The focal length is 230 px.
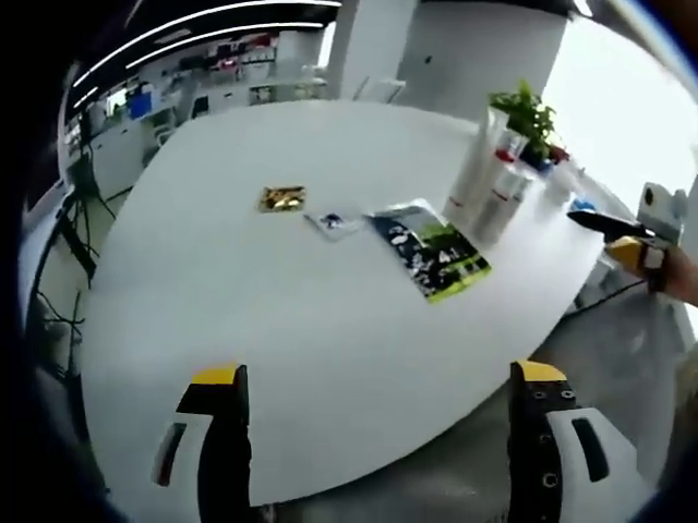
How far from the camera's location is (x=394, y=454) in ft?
0.450

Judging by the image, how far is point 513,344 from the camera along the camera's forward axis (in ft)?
0.723

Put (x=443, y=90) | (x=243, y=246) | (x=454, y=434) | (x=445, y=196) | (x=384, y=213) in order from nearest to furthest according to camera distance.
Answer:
1. (x=454, y=434)
2. (x=243, y=246)
3. (x=384, y=213)
4. (x=445, y=196)
5. (x=443, y=90)

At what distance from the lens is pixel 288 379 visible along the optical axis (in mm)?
163

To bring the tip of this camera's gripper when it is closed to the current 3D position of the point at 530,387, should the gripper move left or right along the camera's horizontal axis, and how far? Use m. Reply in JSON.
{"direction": "right", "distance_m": 0.064}

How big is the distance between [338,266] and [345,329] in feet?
0.243

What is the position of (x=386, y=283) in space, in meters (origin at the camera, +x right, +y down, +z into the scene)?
(0.016, 0.017, 0.245)

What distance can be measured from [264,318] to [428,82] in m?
3.380

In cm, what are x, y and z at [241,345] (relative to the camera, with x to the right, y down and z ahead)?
(-11.4, 6.8, 17.1)

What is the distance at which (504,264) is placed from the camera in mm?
308

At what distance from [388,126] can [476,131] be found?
743 millimetres

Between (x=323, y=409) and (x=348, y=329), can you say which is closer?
(x=323, y=409)

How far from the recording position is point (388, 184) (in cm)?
38.3

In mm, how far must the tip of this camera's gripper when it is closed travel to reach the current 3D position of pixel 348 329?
82

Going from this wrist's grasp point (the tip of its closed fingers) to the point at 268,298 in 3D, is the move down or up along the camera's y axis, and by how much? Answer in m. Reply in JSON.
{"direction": "up", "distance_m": 0.021}

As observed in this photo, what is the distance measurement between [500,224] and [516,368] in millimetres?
286

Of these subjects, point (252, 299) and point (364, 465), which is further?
point (252, 299)

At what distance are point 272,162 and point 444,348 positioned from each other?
0.416 m

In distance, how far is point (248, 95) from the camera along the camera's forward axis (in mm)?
1472

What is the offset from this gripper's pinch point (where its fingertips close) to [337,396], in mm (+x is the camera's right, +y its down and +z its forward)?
(-25, 52, 39)

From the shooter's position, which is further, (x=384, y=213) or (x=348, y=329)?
(x=384, y=213)

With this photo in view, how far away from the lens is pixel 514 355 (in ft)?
0.692

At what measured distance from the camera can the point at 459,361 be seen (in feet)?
0.657

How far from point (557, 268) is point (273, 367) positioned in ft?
1.581

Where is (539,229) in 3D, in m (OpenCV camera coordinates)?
(0.382, -0.088, 0.421)

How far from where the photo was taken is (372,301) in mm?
228

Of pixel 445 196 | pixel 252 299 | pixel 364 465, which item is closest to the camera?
pixel 364 465
